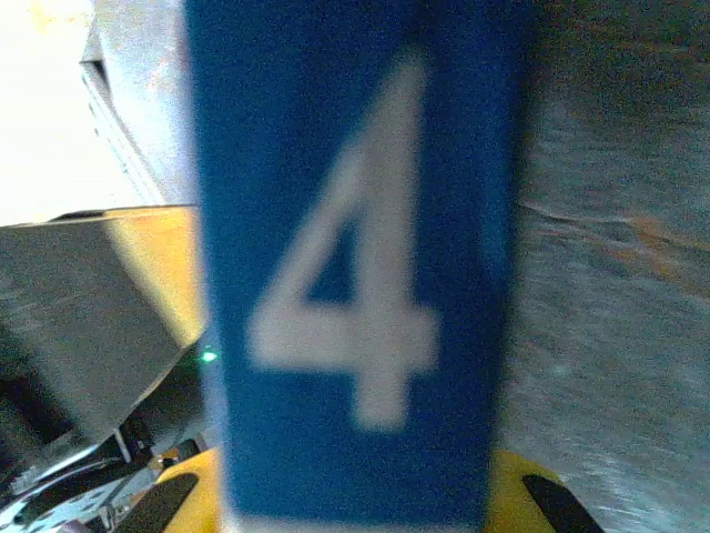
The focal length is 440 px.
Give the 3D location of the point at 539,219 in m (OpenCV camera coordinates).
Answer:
(0.032, -0.008, 0.077)

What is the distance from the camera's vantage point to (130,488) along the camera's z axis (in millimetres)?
244

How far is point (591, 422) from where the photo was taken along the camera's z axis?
8.3 centimetres

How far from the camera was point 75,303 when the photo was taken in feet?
0.349

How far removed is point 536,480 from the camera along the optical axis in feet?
0.204

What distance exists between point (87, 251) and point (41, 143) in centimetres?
42.1

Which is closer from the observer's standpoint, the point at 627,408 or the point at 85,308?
the point at 627,408

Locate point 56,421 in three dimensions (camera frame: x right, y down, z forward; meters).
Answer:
(-0.082, 0.043, 0.116)

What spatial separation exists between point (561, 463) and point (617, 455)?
0.049 feet

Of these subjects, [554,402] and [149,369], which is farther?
[149,369]

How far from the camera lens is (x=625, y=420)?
77 mm

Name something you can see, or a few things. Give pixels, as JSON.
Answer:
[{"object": "blue packet", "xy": [355, 279]}]

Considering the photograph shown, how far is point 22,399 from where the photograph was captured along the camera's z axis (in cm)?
11.4

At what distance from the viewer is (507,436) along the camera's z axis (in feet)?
0.341

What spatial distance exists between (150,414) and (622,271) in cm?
26.1

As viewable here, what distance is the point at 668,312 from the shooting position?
0.065m

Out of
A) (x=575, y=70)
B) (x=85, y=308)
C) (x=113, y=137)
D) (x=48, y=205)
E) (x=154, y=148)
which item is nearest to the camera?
(x=575, y=70)
